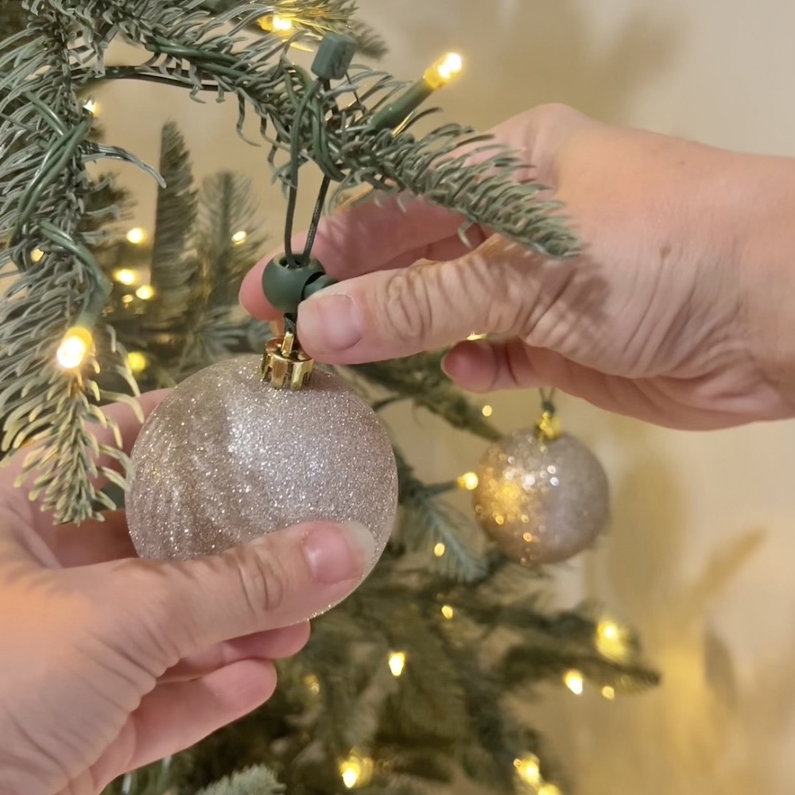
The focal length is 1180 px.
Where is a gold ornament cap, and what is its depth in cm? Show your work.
Position in the image: (286, 363)
Opposite edges: (277, 337), (296, 390)
Size in the image = sqrt((296 - 277)**2 + (390 - 337)**2) = 56 px
Actual size ~ 1.4 cm
Distance = focal length * actual size / size in the image = 1180 * 1.4 / 56 = 29.5 cm
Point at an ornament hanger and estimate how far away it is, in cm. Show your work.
Position in the image: (321, 117)
Opposite edges: (264, 379), (354, 40)
Size in the image = sqrt((354 - 264)**2 + (379 - 40)**2) = 351 px
Actual size ~ 8.0 cm
Distance = focal length * actual size / size in the image = 1180 * 8.0 / 351 = 26.9 cm
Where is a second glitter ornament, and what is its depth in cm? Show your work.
Position in the image: (540, 494)
Opposite edges: (545, 399), (545, 563)
Size in the image = 563 - 399 = 164 px
Actual size ~ 6.3 cm
Distance = focal length * actual size / size in the image = 1180 * 6.3 / 164 = 45.3 cm
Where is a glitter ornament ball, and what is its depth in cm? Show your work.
Position in the image: (257, 463)
Opposite edges: (133, 477), (390, 446)
Size in the image = sqrt((390 - 133)**2 + (477 - 446)**2) = 259 px
Actual size ~ 6.4 cm
Distance = focal length * actual size / size in the image = 1180 * 6.4 / 259 = 29.2 cm
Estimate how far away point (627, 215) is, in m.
0.310
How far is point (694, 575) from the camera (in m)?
0.552
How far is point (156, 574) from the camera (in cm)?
29.3
